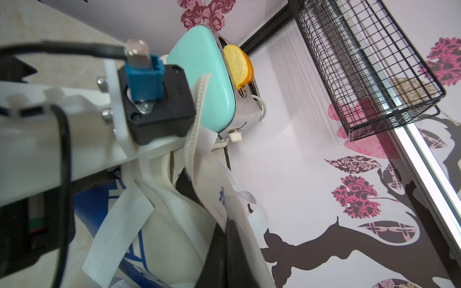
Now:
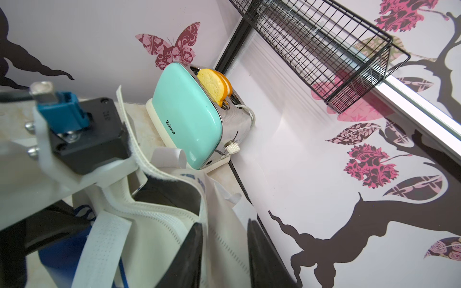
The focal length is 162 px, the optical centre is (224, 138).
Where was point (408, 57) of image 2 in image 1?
[437, 112]
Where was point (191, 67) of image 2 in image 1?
[220, 37]
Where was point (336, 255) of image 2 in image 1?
[296, 260]
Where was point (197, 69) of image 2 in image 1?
[225, 42]
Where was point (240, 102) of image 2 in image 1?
[257, 93]
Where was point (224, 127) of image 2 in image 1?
[236, 114]
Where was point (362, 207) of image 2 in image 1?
[335, 230]
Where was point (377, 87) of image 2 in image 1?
[395, 129]
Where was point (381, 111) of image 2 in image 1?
[388, 152]
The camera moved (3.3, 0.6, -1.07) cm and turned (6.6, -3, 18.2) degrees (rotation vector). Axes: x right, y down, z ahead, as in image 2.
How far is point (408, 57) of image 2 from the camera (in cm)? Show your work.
Same point in image 1: (437, 112)
Lens distortion: small, but non-square pixels can throw off triangulation
Estimated depth ≈ 28.3 cm
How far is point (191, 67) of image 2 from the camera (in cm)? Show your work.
Same point in image 1: (220, 37)
Lens distortion: small, but non-square pixels can throw off triangulation
Estimated depth ≈ 42.7 cm
